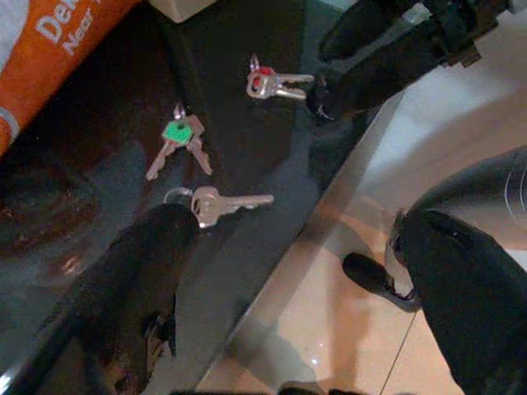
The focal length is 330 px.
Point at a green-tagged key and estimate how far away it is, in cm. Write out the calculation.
Pixel: (178, 132)
Endpoints: (165, 127), (191, 137)
Size in the image = sqrt((191 - 165)^2 + (137 - 127)^2) = 28 px
Real size ≈ 2.2 cm
Distance from the camera = focal length * real size / size in the image = 330 * 2.2 / 28 = 25.9 cm
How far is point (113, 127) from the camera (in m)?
0.260
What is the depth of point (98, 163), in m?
0.248
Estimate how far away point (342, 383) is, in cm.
67.9
